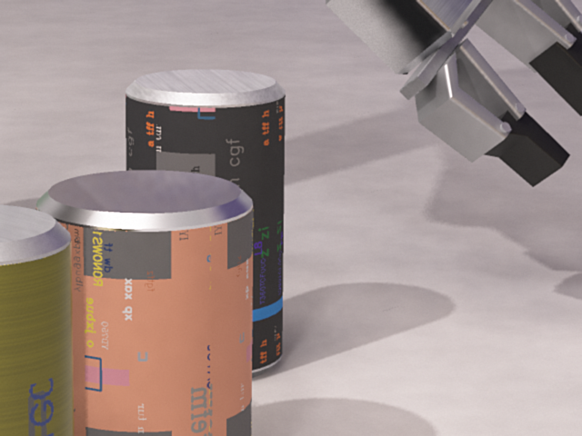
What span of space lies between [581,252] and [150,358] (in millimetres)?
433

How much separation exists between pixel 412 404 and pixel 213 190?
0.165 metres

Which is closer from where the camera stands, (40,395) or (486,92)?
(40,395)

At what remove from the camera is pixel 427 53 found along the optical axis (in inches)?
34.36

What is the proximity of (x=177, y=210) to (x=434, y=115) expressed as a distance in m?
0.230

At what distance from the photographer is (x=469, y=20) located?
0.885 meters

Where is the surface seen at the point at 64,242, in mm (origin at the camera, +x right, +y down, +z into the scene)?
(-61, 7, 536)

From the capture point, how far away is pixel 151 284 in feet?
2.152

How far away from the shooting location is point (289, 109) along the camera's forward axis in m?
1.422

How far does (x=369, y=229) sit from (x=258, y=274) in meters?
0.270

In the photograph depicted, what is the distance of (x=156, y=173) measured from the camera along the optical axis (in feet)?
2.336

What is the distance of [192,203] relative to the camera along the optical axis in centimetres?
66.8

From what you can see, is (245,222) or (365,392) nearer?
(245,222)

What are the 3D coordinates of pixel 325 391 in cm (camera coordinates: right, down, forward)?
(1.4, 7.1, 82.3)

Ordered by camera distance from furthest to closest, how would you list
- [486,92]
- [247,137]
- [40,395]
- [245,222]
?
[486,92] → [247,137] → [245,222] → [40,395]

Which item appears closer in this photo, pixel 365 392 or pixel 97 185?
pixel 97 185

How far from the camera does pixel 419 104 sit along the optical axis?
87.1 centimetres

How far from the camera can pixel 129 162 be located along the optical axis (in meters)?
0.825

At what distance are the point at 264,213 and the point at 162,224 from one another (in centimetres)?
17.0

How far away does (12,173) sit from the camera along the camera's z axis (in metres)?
1.209

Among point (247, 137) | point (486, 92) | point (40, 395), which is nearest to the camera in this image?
point (40, 395)

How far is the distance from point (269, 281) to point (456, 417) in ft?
0.323

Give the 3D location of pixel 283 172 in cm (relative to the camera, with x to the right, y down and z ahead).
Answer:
(-0.3, -1.9, 83.2)
